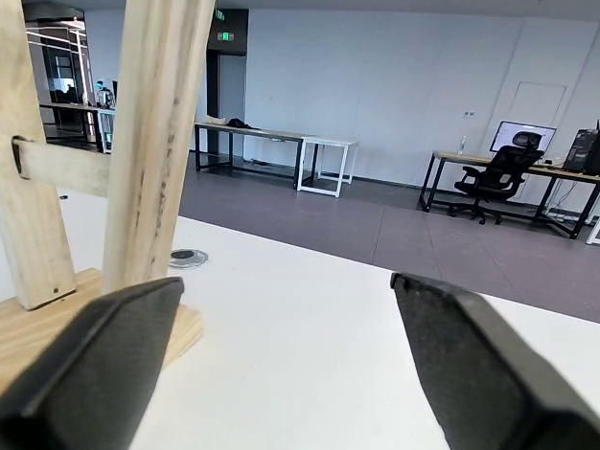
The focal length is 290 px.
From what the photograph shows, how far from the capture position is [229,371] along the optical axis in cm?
20.4

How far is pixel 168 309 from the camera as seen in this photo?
87 mm

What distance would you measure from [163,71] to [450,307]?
0.489 ft

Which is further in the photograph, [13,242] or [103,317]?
[13,242]

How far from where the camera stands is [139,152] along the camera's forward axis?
0.14m

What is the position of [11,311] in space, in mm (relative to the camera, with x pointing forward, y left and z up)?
(223, 230, -69)

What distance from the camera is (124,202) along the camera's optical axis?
14.8cm

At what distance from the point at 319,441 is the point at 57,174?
23.0cm

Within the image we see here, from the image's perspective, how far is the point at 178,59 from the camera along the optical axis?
0.14 meters

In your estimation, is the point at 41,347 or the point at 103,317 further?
the point at 41,347

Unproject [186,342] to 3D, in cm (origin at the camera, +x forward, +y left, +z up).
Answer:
(21.6, 8.7, -9.0)

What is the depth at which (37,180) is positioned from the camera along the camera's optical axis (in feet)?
0.64

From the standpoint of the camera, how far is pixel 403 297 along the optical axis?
0.306 feet

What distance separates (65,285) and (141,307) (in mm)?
236

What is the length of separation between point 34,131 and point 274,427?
24.9 centimetres

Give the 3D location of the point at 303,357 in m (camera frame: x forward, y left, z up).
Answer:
(0.220, -0.003, -0.104)

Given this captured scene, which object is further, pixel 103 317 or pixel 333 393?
pixel 333 393

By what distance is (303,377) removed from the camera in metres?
0.20

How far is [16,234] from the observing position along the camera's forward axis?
0.20 m

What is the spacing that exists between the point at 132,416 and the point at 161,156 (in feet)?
0.40

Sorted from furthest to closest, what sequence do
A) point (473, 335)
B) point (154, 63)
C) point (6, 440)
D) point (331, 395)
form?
point (331, 395)
point (154, 63)
point (473, 335)
point (6, 440)

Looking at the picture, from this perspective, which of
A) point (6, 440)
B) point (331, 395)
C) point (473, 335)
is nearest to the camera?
point (6, 440)

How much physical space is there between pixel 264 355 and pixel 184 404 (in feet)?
0.21
